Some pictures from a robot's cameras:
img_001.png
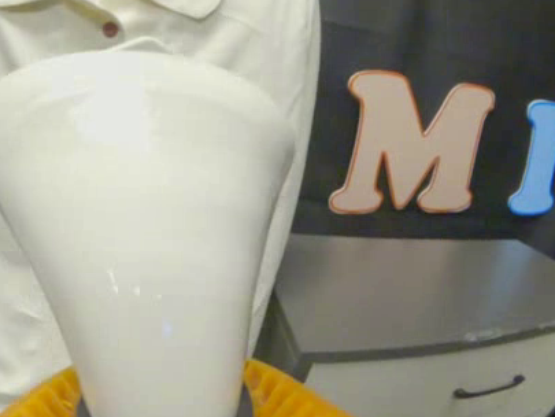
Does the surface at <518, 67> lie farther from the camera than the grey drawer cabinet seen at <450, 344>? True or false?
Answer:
true
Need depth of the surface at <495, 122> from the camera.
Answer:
It's 85.7 centimetres away.
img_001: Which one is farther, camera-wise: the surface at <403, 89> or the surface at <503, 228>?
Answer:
The surface at <503, 228>.
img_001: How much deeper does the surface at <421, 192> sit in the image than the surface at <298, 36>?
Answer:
Just about 51.2 centimetres.
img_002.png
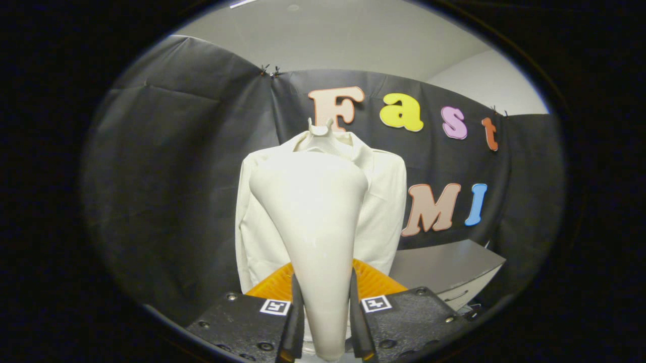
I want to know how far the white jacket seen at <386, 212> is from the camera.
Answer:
The white jacket seen at <386, 212> sits about 34.3 centimetres away.
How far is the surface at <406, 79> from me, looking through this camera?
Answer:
65.3 centimetres or so.
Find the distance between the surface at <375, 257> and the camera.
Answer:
Close to 34.1 centimetres.
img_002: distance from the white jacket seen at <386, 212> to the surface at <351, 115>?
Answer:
Approximately 59.0 centimetres.
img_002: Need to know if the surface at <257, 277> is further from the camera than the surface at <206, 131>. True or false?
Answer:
false
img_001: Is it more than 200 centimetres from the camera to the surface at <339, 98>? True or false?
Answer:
false
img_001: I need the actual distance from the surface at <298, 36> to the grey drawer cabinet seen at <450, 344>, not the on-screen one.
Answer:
Approximately 36.7 centimetres.
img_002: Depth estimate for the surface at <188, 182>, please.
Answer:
Somewhere near 39.5 centimetres.
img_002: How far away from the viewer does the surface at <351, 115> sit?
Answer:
Looks like 71.6 centimetres.
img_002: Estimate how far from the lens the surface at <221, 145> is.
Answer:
The surface at <221, 145> sits about 50.3 centimetres away.
